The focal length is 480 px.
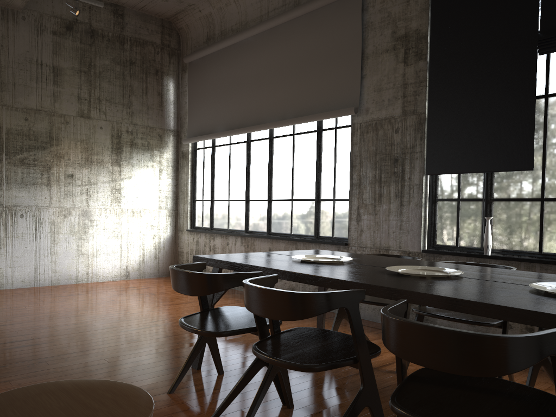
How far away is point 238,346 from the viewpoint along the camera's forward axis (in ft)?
16.5

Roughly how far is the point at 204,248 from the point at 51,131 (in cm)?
343

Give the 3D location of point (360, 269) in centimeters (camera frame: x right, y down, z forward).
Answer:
(62, 34, 359)

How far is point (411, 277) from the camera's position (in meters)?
3.16

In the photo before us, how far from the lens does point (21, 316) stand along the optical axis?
6128mm

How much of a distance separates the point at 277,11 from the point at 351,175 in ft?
10.4

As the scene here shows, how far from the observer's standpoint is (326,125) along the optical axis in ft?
23.2

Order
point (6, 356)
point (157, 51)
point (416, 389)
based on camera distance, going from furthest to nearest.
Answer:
point (157, 51)
point (6, 356)
point (416, 389)

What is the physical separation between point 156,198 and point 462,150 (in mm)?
6327

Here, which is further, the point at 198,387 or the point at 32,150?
the point at 32,150

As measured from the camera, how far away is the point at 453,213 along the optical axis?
5.57 m

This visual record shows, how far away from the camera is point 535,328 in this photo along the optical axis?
15.8ft

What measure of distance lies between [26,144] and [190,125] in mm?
2997

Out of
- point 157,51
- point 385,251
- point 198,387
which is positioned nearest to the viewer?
point 198,387

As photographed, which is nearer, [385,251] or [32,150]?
[385,251]

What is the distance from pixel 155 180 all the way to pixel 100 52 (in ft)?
8.43

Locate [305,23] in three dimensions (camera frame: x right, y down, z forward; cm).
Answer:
(41, -299, 718)

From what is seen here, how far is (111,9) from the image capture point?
9.04 meters

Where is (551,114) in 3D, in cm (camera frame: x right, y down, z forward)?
(272, -109, 478)

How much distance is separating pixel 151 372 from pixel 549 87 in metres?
4.67

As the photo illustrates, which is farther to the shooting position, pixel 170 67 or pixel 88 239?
pixel 170 67

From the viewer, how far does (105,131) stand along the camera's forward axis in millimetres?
9052

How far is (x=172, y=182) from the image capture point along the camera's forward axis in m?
10.0
